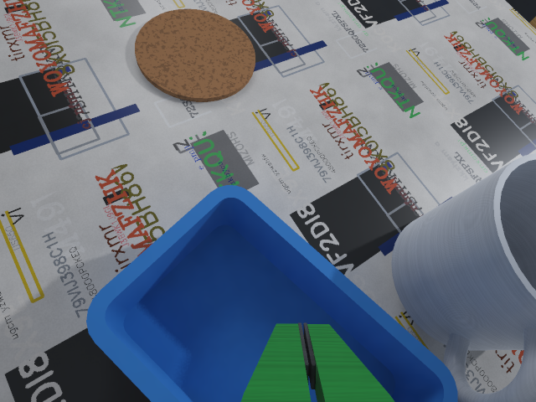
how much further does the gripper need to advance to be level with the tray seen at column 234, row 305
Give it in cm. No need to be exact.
6 centimetres ahead.
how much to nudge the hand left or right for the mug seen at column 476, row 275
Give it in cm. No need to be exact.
From here, 8 centimetres to the right.
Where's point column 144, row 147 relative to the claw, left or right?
left
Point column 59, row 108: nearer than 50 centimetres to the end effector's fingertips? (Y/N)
Y
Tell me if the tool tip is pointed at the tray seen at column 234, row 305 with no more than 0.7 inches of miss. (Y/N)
N
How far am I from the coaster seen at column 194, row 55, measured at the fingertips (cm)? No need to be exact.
Around 21 centimetres to the coaster seen at column 194, row 55.
